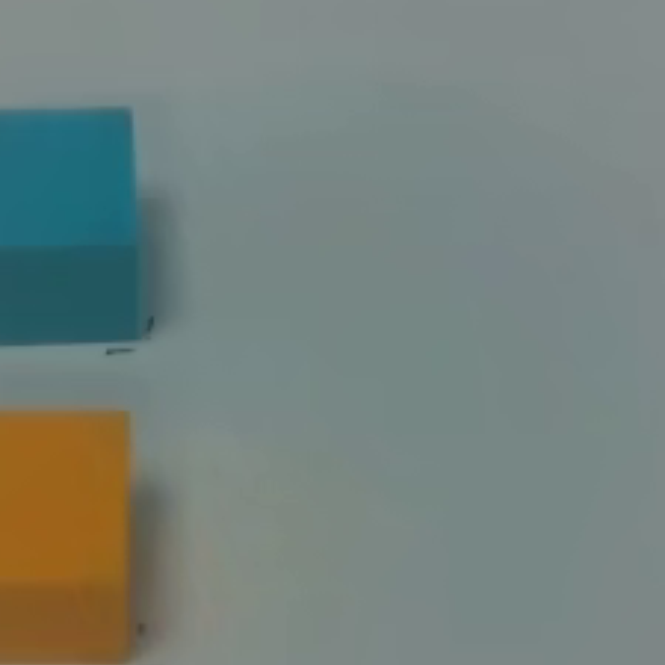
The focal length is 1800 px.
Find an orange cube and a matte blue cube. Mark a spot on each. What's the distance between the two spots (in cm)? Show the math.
Orange cube: pixel (28, 527), depth ≈ 36.2 cm
Matte blue cube: pixel (45, 178), depth ≈ 41.4 cm
Gap across the image ≈ 7.6 cm
Depth gap = 41.4 − 36.2 = 5.2 cm
Distance = √(gap across the image² + depth gap²) = √(7.6² + 5.2²) = 9.2 cm
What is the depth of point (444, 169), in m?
0.48
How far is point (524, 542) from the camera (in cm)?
41.4
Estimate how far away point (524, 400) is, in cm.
43.7
